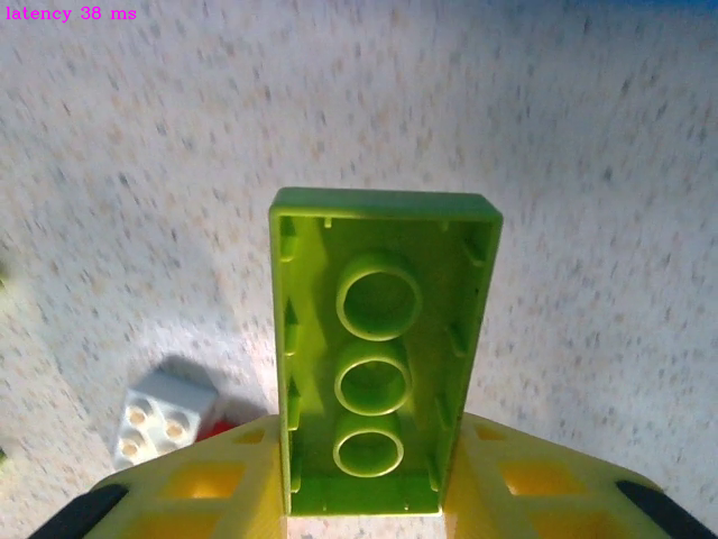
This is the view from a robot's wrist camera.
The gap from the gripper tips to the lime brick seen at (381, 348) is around 3 cm.
